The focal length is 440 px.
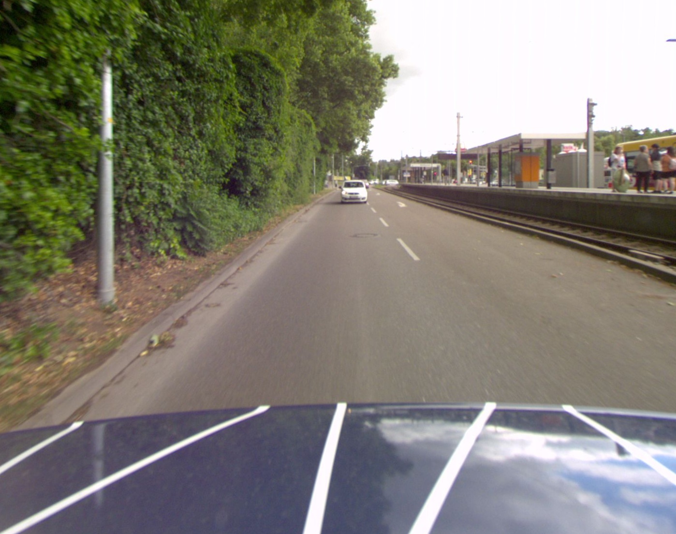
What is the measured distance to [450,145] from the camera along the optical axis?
4280 centimetres

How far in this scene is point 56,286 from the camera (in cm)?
390

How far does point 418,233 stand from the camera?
519 inches

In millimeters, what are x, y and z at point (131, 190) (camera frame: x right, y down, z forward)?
(-2670, -999, 5635)

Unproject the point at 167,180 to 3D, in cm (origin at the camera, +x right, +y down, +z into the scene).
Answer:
(-251, -129, 640)

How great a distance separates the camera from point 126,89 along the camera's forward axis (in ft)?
17.0

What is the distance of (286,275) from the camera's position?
7.95 m

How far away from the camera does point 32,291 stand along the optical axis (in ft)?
12.3

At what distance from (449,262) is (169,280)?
16.7 ft

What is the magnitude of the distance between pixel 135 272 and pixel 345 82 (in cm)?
2299

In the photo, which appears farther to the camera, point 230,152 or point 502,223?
point 502,223

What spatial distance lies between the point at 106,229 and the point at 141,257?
106 centimetres

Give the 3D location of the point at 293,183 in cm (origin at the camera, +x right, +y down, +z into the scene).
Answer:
(-221, -414, 2139)

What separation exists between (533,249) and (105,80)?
8.91 meters

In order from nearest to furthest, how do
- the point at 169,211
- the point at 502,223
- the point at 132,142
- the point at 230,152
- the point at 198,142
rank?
the point at 132,142 < the point at 169,211 < the point at 198,142 < the point at 230,152 < the point at 502,223

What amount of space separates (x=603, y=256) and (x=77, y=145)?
9.70m

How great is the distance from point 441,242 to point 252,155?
5446 millimetres

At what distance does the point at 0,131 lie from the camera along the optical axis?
12.2ft

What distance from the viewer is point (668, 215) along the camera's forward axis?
1045cm

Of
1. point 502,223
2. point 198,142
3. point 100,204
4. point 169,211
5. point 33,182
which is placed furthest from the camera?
point 502,223

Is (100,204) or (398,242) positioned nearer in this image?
(100,204)

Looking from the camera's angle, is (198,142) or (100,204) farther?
(198,142)

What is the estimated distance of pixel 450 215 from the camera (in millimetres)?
18351
